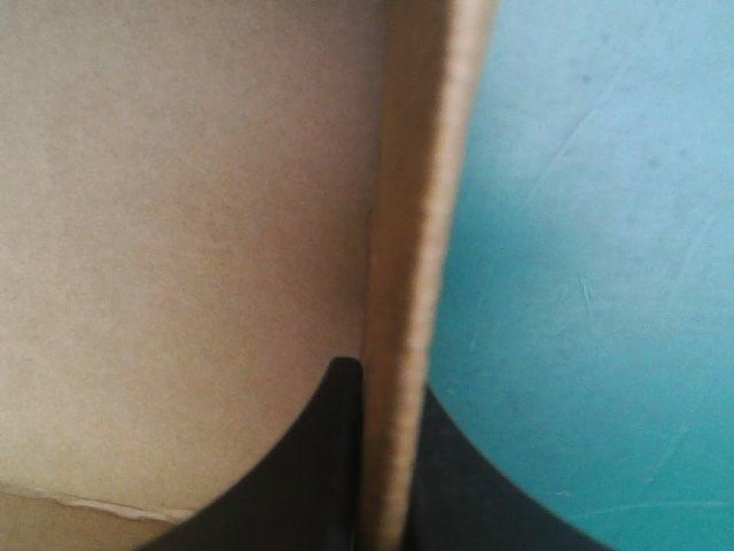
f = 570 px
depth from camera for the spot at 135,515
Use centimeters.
18.8

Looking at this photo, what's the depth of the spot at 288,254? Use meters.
0.158

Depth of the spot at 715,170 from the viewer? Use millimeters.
143

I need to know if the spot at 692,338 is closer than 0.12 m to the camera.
no

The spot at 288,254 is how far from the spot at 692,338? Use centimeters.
11.3

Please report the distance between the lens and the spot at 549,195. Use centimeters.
14.8

